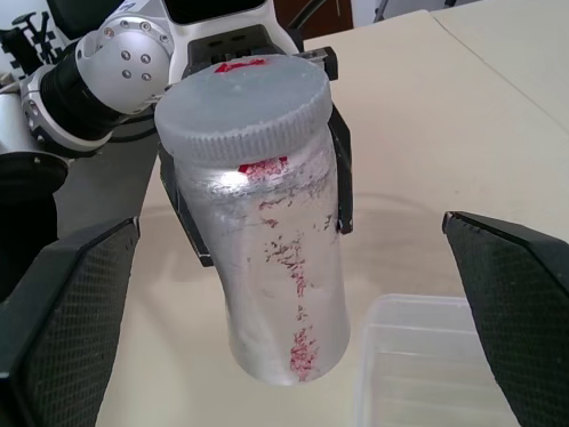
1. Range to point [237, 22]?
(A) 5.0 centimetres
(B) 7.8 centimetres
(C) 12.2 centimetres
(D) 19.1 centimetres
(D)
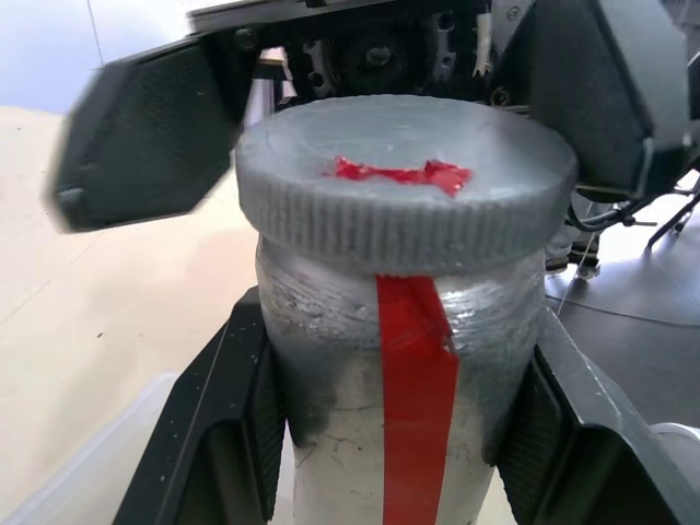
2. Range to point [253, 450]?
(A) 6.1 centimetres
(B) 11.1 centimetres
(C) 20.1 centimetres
(A)
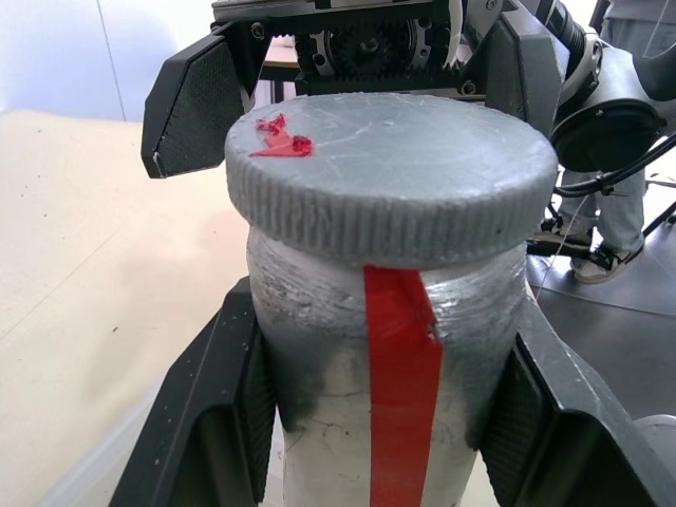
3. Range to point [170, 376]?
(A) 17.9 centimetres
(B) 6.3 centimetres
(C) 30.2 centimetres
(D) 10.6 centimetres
(B)
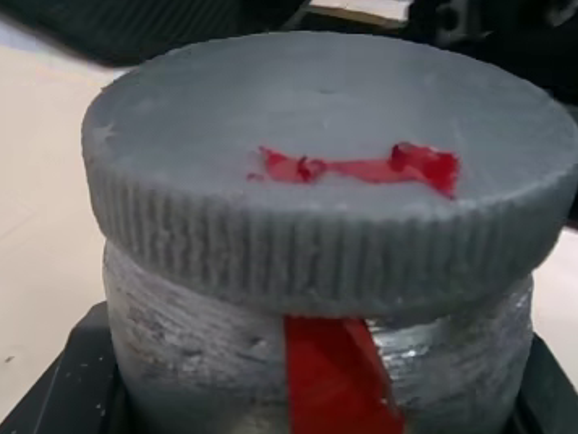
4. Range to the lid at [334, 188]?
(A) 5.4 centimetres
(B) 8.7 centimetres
(A)
